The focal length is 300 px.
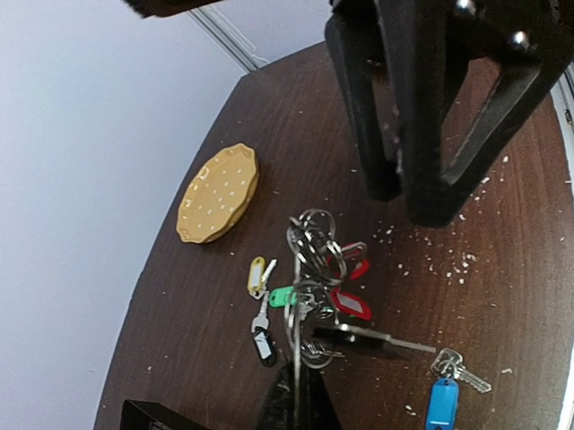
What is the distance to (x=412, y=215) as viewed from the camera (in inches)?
3.28

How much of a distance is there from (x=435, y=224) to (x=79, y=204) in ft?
2.041

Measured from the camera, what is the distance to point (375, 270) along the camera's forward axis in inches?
11.19

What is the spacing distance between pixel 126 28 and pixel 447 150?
0.711 metres

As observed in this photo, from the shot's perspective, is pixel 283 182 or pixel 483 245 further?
pixel 283 182

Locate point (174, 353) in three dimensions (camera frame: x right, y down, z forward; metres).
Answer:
(-0.185, 0.197, 0.405)

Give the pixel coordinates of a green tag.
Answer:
(282,296)

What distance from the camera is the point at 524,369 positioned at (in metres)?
0.163

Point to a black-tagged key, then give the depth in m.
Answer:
(264,346), 0.314 m

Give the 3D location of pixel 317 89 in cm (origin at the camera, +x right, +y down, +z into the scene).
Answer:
(3.9, -24.1, 50.3)

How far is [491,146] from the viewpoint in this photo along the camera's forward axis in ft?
0.245

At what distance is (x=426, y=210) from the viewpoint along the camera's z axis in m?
0.082

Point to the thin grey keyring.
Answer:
[295, 333]

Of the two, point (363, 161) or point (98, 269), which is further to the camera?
point (98, 269)

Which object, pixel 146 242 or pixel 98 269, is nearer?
pixel 98 269

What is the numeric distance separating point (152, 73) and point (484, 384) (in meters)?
0.790

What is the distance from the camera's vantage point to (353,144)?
383 millimetres

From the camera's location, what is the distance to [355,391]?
0.778 feet

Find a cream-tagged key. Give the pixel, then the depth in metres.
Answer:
(256, 277), 0.370 metres

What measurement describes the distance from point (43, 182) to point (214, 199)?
350mm

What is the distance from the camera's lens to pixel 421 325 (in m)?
0.233
